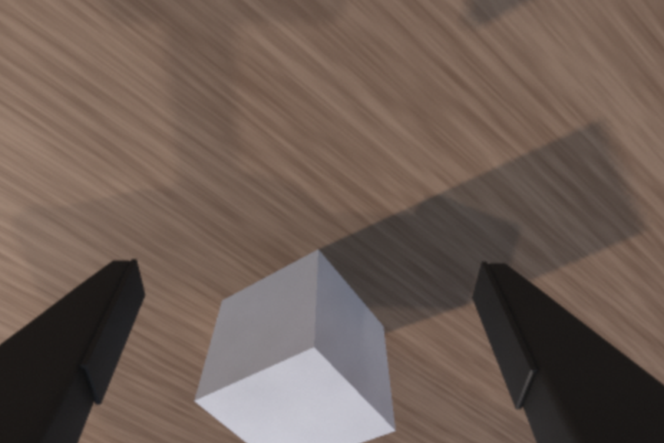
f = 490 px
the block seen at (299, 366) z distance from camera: 13 cm
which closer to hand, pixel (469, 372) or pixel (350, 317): pixel (350, 317)
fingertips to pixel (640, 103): 10 cm
